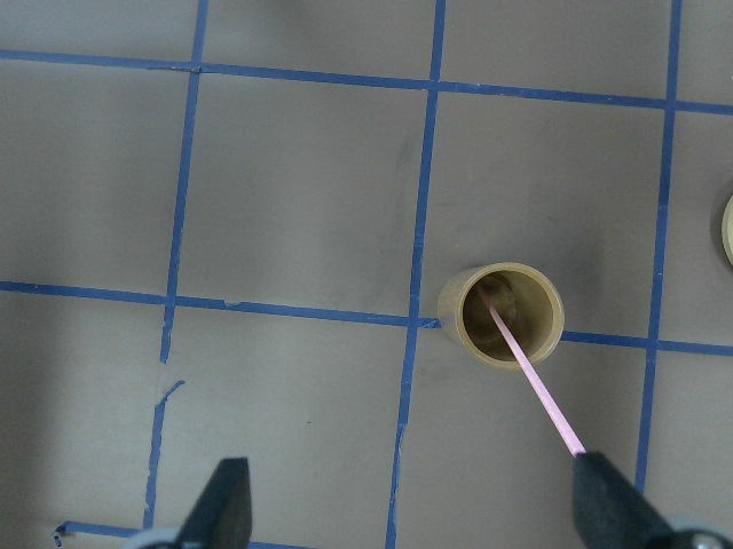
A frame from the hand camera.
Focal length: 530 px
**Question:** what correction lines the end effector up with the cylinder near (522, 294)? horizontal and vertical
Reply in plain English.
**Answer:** Relative to where the gripper currently aims, the cylinder near (522, 294) lies 127 mm to the right and 10 mm up.

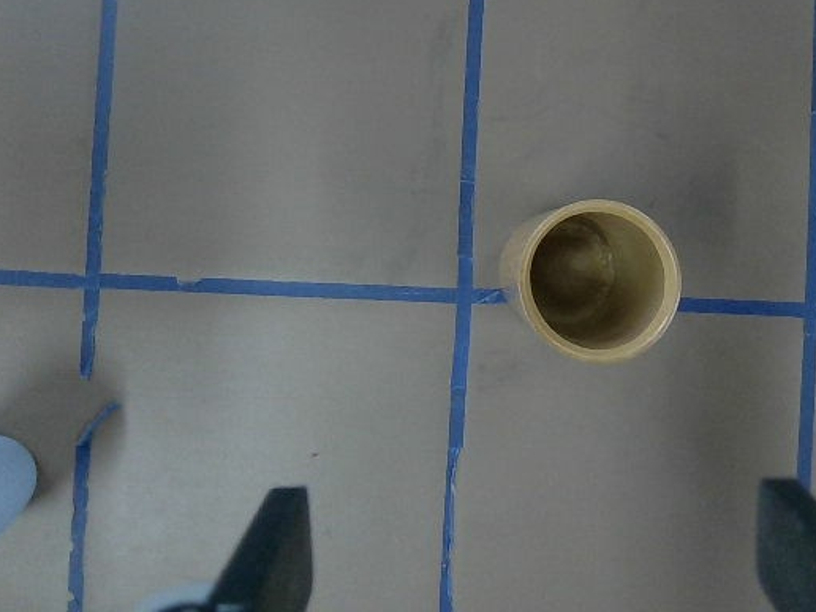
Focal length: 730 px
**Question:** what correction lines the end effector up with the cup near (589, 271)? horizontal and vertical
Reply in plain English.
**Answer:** Relative to where the gripper currently aims, the cup near (589, 271) lies 63 mm to the right and 2 mm up.

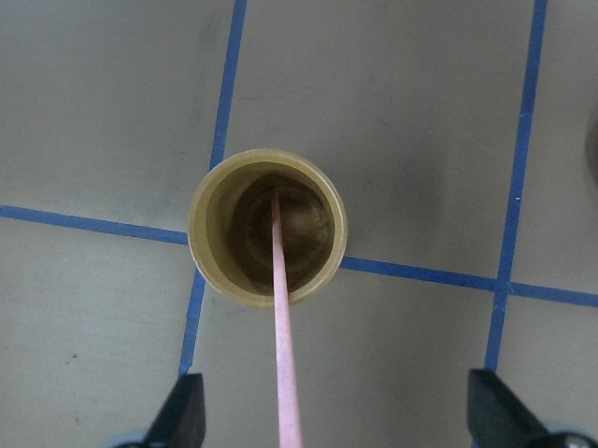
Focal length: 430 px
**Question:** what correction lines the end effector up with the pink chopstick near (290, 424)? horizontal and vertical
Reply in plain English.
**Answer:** Relative to where the gripper currently aims, the pink chopstick near (290, 424) lies 16 mm to the left and 11 mm down.

